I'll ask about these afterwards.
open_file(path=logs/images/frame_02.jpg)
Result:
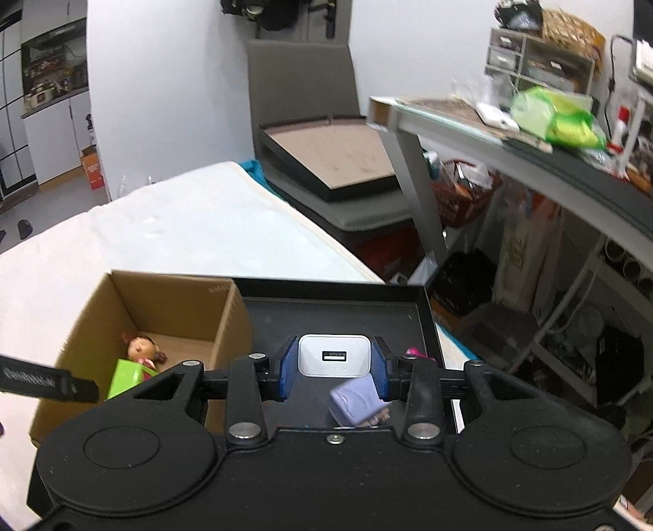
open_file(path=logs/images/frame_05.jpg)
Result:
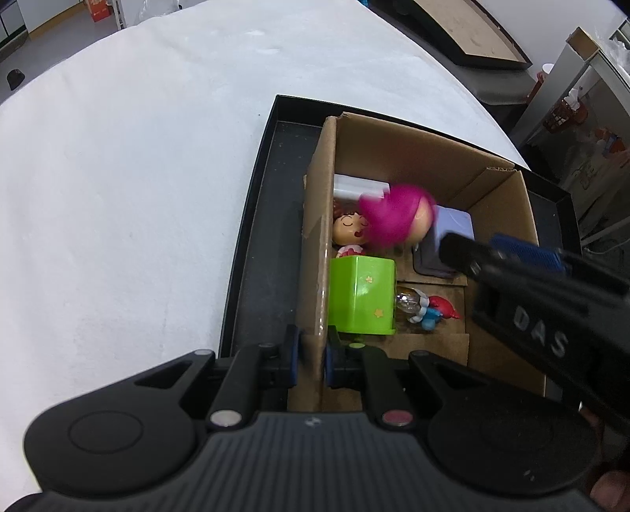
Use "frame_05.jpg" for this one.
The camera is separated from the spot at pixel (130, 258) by 0.209 metres.
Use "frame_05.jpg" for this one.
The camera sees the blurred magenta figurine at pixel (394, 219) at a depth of 0.186 metres.
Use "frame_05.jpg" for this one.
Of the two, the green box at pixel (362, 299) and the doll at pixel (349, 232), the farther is the doll.
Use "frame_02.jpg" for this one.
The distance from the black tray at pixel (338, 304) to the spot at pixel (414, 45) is 0.776 metres.
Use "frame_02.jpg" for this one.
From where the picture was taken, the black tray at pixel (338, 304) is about 0.369 metres away.
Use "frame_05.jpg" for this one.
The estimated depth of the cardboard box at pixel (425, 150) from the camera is 0.181 metres.
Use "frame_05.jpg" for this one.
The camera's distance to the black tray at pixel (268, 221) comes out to 0.236 metres.
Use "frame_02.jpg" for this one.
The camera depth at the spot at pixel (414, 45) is 0.676 metres.
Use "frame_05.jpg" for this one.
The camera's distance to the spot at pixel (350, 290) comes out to 0.173 metres.
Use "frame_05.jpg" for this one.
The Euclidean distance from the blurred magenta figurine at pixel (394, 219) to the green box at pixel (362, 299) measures 0.058 metres.
